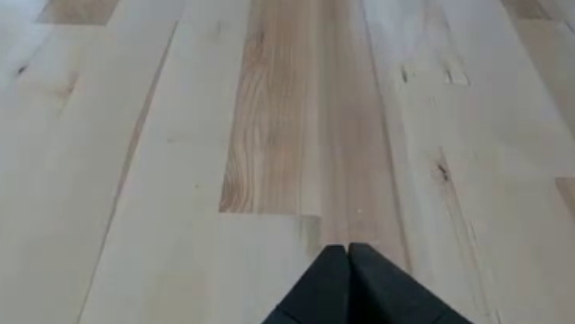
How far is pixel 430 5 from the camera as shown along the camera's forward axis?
13.94 inches

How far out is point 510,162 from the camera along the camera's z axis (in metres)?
0.245

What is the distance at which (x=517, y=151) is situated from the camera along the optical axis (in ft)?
0.821

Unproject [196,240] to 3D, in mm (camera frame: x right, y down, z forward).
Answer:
(-37, 32, 208)

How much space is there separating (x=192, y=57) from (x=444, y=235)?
178 mm

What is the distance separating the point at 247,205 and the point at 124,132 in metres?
0.079

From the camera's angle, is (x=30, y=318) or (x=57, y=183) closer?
(x=30, y=318)

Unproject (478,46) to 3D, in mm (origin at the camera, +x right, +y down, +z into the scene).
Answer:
(121, -73, 319)

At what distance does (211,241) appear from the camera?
0.207 m

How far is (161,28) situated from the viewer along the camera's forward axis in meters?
0.323

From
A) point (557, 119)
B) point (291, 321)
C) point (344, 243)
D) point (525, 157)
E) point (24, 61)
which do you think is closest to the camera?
point (291, 321)

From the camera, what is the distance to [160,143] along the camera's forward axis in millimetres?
249

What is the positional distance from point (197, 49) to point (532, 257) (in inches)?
8.43

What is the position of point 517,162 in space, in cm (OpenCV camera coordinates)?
(11.3, 0.0, 24.5)

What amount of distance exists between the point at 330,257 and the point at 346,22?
0.862 ft

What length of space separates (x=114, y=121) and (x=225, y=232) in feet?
0.303

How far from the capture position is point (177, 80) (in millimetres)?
286

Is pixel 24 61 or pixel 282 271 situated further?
pixel 24 61

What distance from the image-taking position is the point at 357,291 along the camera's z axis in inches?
3.28

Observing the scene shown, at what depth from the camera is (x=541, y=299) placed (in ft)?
0.623

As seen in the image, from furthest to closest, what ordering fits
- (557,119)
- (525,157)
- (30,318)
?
(557,119) → (525,157) → (30,318)

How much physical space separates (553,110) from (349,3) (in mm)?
153

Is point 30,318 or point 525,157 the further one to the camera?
point 525,157
